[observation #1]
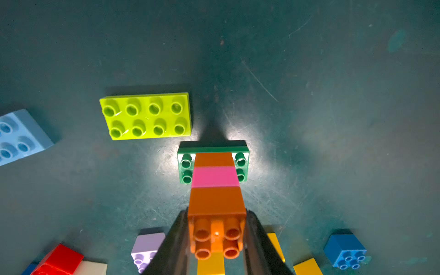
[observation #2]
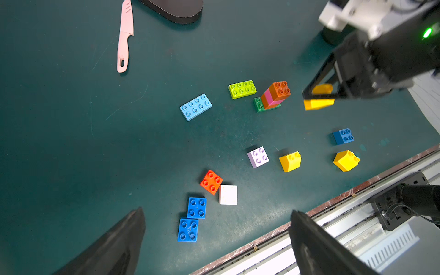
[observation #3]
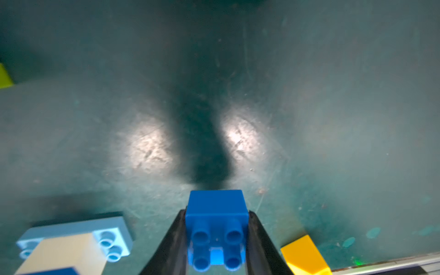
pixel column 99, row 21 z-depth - 0.065 metres
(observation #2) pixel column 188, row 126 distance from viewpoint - 0.320 metres
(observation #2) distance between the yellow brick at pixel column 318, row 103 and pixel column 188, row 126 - 0.239 metres
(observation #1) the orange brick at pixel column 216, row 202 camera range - 0.083 metres
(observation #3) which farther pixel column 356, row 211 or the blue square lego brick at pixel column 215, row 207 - pixel column 356, row 211
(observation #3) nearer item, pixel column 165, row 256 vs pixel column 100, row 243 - pixel column 165, row 256
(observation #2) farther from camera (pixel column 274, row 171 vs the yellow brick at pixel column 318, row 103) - pixel column 274, row 171
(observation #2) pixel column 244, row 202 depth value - 0.301 metres
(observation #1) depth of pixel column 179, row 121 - 0.118 metres
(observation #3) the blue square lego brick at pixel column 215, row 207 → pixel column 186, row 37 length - 0.077 metres
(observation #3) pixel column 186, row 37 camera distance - 0.071 metres
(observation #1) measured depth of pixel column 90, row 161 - 0.133 metres
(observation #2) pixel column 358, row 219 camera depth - 0.339 metres
